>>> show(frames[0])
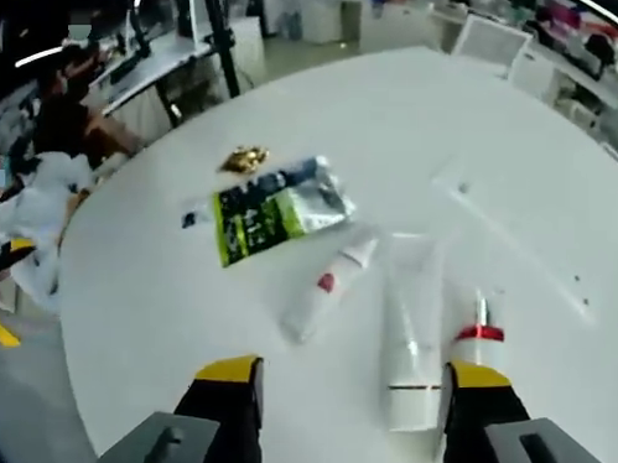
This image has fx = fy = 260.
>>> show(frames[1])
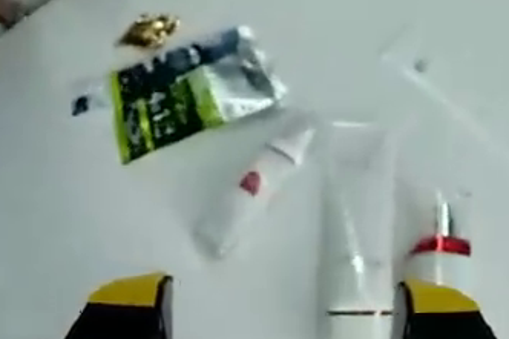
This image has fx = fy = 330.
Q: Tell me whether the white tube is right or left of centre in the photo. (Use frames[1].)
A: right
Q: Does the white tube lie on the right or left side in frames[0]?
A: right
